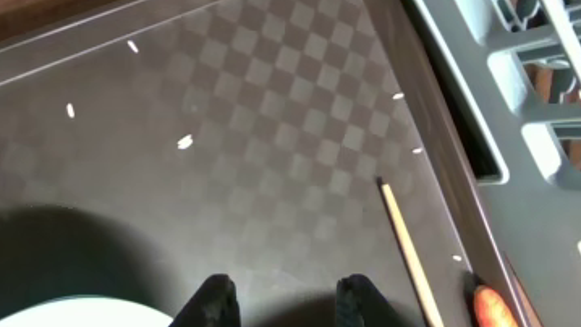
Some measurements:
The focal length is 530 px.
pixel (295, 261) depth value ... 27.5 centimetres
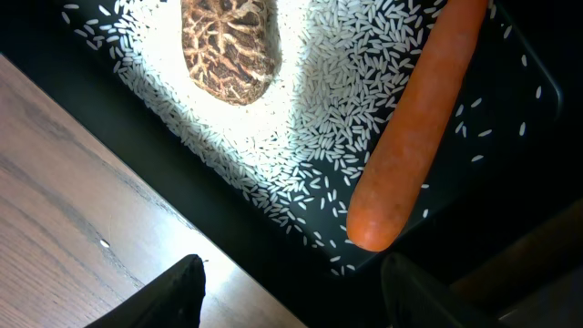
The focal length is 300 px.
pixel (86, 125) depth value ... 12.9 centimetres
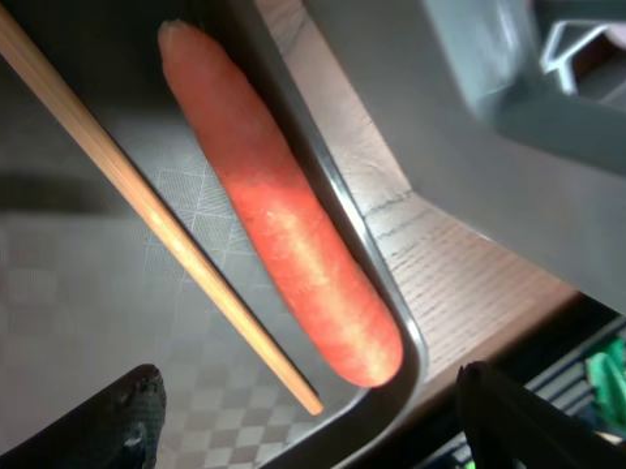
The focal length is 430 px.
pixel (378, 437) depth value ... 19.7 centimetres
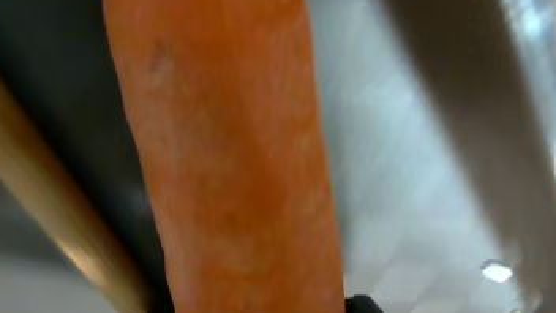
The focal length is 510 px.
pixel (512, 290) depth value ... 11.8 centimetres
